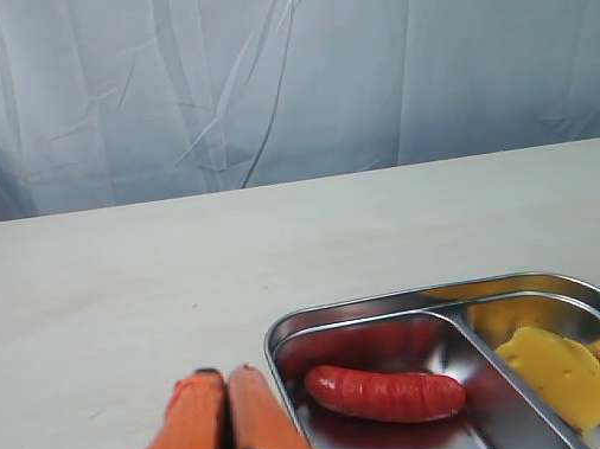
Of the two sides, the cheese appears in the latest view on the right.
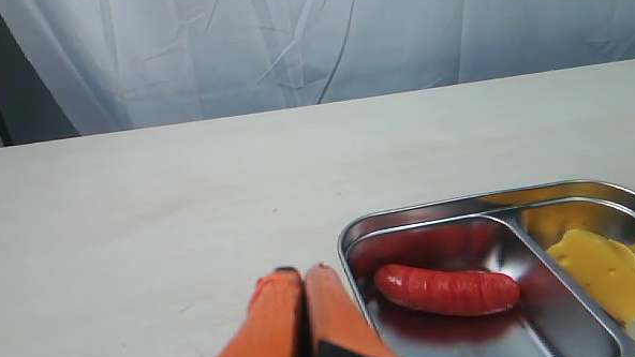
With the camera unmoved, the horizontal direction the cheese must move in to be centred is left.
